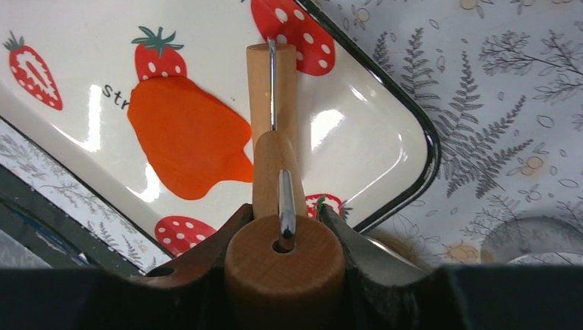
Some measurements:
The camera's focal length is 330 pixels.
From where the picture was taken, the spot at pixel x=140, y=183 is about 30.8 centimeters away.
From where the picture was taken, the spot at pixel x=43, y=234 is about 40.4 centimeters away.
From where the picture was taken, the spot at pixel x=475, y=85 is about 19.3 centimeters away.
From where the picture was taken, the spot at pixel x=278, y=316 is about 7.5 centimeters away.
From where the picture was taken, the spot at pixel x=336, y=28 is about 19.8 centimeters away.
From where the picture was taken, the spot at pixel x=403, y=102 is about 20.8 centimeters away.
